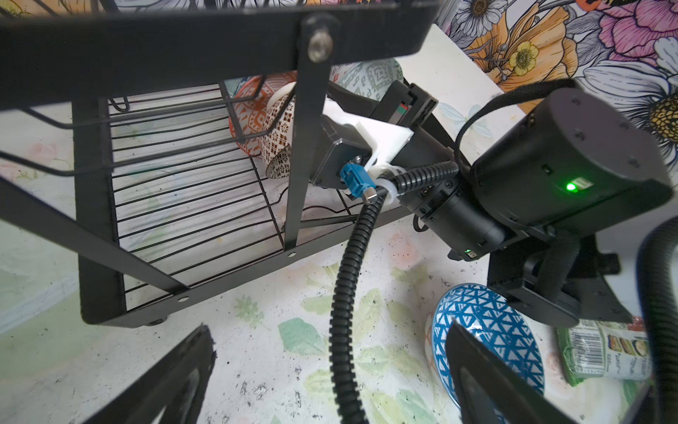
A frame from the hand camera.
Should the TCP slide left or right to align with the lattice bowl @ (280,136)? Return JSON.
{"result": "left"}

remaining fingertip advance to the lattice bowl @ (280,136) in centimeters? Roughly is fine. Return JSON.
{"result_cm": 16}

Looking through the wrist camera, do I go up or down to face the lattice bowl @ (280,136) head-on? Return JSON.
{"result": "up"}

